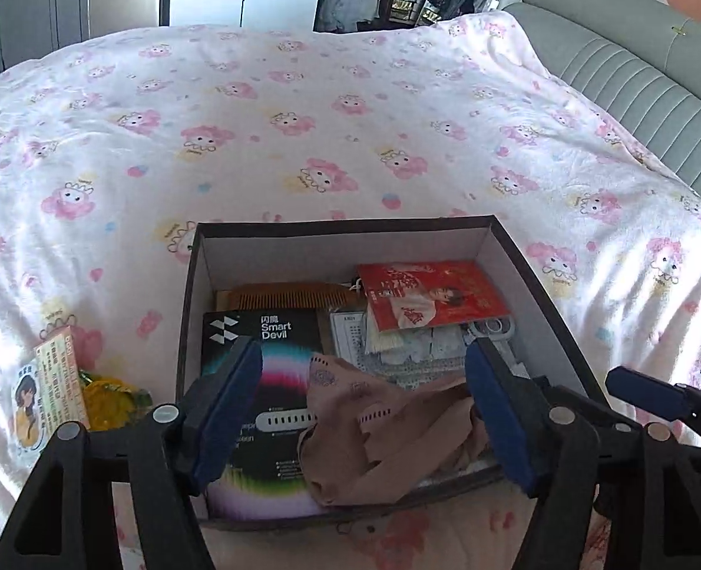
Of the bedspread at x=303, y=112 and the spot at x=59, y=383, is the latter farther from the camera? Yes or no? No
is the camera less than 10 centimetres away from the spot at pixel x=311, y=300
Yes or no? No
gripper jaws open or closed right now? Open, jaws spread apart
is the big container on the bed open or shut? It's open, with its contents showing.
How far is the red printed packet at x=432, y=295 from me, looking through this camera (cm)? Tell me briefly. Roughly 31.9 centimetres from the viewpoint.
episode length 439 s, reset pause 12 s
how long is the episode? 439 s
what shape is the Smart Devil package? Flat and rectangular
